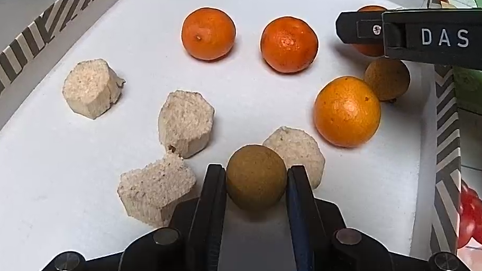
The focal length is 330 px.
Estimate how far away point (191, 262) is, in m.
0.07
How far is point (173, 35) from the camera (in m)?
0.20
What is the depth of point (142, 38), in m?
0.20
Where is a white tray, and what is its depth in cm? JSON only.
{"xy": [0, 196], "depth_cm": 12.1}
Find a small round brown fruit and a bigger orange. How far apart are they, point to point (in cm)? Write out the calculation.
Small round brown fruit: pixel (389, 79), depth: about 17.1 cm
Bigger orange: pixel (347, 109), depth: about 14.6 cm
Offset across the image: about 3.6 cm
Depth offset = 17.1 - 14.6 = 2.5 cm
Straight-line distance = sqrt(offset across the image^2 + depth offset^2) = sqrt(3.6^2 + 2.5^2) = 4.4 cm
